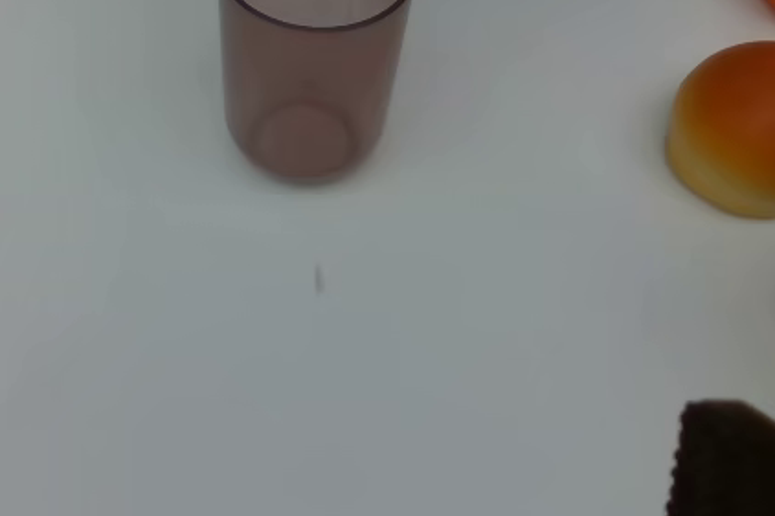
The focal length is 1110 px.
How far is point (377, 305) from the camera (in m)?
0.404
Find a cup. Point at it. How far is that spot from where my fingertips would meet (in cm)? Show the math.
Where the fingertips would meet: at (323, 444), depth ~ 12.4 cm
Cup: at (314, 32), depth ~ 35.1 cm
Ahead = object depth - fingertip depth = 35.1 - 12.4 = 22.7 cm
Right of the fingertips ~ 0.4 cm
Down from the fingertips ~ -7.5 cm
Total distance = sqrt(ahead**2 + right**2 + down**2) = sqrt(22.7**2 + 0.4**2 + (-7.5)**2) = 23.9 cm
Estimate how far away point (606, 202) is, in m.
0.437
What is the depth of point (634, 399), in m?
0.386
